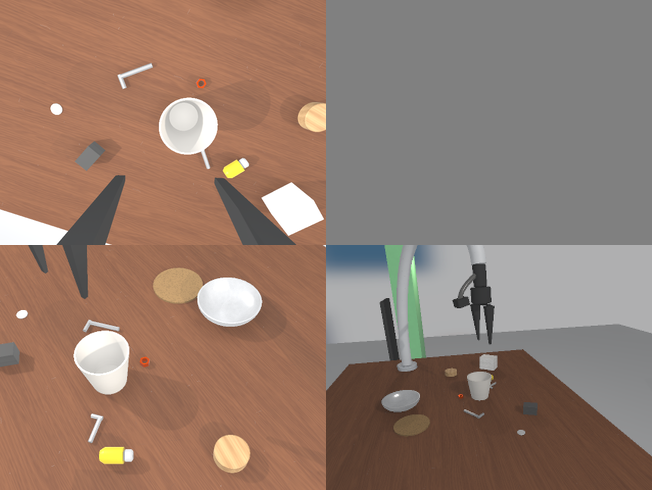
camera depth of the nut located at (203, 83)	31.3 cm
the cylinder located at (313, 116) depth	30.7 cm
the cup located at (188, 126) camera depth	33.5 cm
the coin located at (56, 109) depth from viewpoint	33.6 cm
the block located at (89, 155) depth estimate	32.8 cm
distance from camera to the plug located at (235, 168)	33.2 cm
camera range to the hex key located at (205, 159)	34.7 cm
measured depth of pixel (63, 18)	30.0 cm
